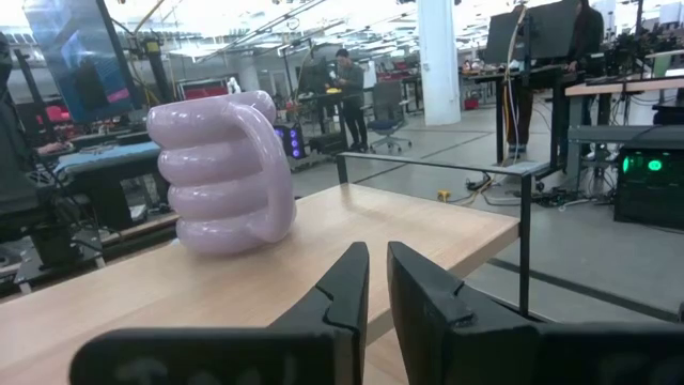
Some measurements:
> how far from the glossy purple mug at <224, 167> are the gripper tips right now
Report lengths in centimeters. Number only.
14.5
